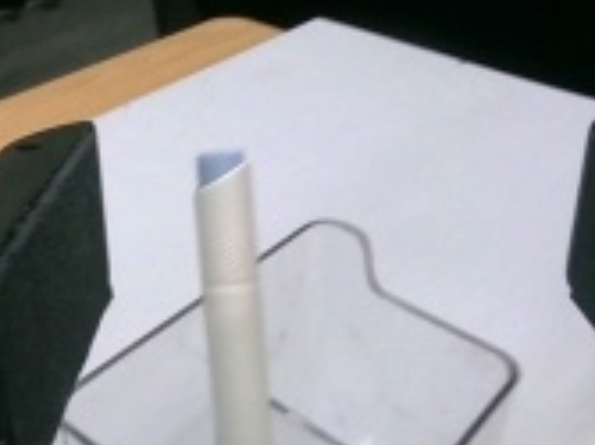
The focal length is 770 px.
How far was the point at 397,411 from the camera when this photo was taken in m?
0.210

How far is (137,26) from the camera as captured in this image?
221.5 centimetres

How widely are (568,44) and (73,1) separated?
6.497ft

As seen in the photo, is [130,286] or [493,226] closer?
[130,286]

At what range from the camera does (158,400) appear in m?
0.170

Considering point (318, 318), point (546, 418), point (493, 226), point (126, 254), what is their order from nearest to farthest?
point (318, 318) < point (546, 418) < point (126, 254) < point (493, 226)

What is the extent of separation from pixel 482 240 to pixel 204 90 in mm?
216

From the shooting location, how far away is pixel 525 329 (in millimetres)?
317

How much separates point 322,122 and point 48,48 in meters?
1.812

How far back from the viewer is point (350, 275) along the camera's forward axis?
19.8 centimetres

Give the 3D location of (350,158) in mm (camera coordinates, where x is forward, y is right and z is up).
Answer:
(426, 29, 35)

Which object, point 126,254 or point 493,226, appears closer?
point 126,254

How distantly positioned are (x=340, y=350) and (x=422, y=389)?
25 mm

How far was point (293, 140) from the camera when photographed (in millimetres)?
440

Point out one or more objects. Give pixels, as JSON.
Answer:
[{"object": "white pen", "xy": [240, 372]}]

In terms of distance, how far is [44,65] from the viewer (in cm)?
198.5

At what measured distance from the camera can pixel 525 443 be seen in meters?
0.269

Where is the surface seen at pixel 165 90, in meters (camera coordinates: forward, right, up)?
(0.493, -0.085, 0.085)
